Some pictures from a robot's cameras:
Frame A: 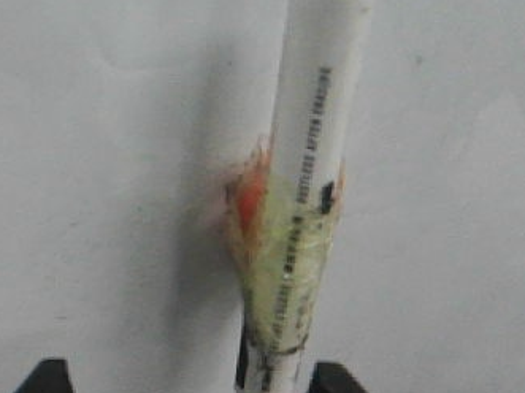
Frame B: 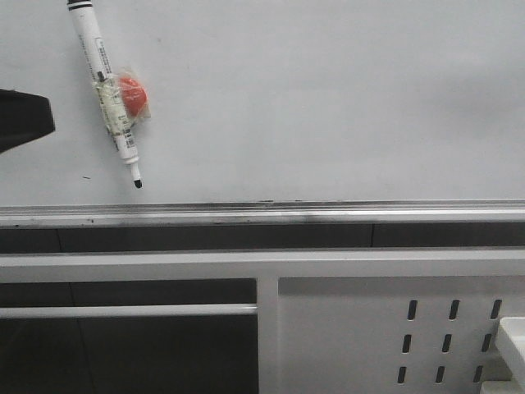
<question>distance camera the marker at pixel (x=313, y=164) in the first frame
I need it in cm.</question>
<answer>14.5</answer>
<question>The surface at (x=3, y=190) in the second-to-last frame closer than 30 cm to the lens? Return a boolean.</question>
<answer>True</answer>
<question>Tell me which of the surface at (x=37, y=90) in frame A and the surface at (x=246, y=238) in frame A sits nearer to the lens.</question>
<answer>surface at (x=37, y=90) in frame A</answer>
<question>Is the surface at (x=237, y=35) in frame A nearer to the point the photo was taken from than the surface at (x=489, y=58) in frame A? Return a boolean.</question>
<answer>True</answer>
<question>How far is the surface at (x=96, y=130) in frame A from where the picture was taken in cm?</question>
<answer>13.9</answer>
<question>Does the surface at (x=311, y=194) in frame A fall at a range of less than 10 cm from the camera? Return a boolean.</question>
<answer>False</answer>
